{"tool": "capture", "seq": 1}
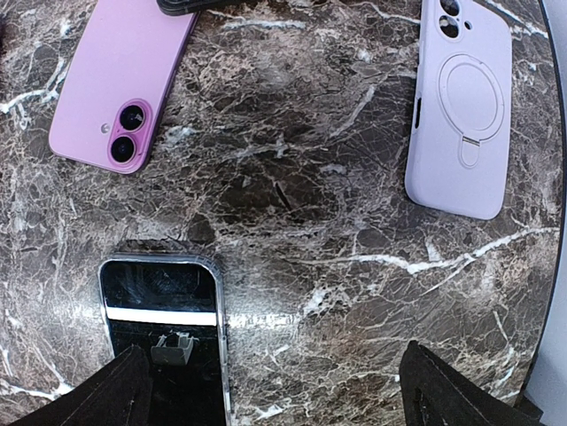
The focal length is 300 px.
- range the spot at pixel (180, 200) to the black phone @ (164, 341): 84 millimetres
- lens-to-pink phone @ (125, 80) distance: 145 millimetres
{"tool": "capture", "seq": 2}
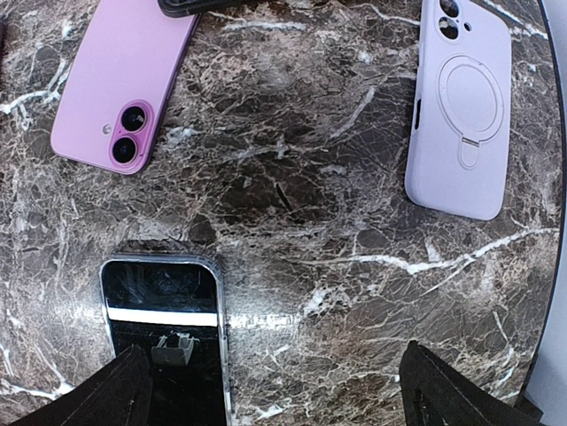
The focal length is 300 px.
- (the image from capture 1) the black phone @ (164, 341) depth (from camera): 161 millimetres
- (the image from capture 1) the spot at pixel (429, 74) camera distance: 152 millimetres
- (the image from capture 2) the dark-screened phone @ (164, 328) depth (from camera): 161 millimetres
